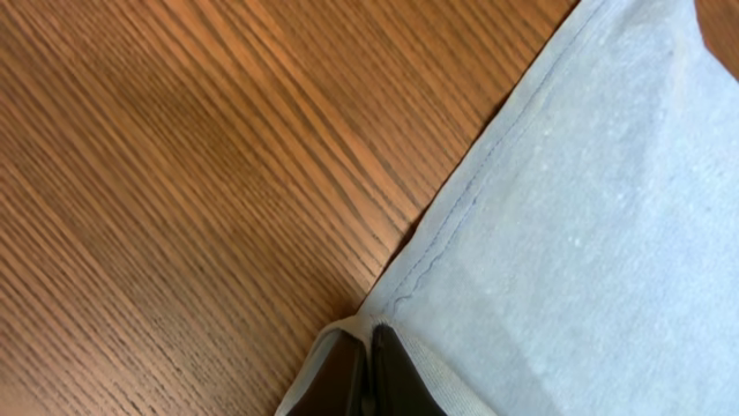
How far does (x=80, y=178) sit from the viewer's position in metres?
0.144

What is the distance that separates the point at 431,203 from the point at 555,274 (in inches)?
2.80

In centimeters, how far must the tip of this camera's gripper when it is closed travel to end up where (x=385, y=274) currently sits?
6.9

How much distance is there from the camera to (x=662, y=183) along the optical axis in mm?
191

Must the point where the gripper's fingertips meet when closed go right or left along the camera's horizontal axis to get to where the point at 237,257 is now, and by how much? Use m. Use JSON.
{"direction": "left", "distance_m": 0.054}

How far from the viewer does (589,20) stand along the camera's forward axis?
18.4cm

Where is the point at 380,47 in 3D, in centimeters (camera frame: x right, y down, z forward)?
(0.4, -7.1, 16.6)

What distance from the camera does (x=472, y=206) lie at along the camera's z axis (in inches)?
6.76

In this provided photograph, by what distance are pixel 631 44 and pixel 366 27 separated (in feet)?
0.450

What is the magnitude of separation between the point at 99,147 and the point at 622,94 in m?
0.240

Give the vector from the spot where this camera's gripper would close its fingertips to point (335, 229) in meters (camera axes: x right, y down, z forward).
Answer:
(-0.014, -0.025, 0.066)

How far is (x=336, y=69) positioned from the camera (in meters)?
0.162

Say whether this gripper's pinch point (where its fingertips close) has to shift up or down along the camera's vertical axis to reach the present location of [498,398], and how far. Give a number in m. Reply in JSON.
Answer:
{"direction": "down", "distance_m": 0.054}

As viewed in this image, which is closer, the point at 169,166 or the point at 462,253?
the point at 169,166

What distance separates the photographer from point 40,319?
0.462ft

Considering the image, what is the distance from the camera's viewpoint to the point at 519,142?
178 millimetres

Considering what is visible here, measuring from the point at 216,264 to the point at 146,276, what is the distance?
1.06 inches

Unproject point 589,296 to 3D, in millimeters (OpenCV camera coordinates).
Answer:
(107, 43, 182)

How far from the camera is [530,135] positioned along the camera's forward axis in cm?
17.9

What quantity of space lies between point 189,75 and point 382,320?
0.427 ft

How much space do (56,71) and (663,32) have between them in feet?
0.919

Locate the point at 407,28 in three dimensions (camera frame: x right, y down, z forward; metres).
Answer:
(0.016, -0.081, 0.168)

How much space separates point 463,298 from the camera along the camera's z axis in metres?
0.170

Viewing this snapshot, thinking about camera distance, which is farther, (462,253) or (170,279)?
(462,253)
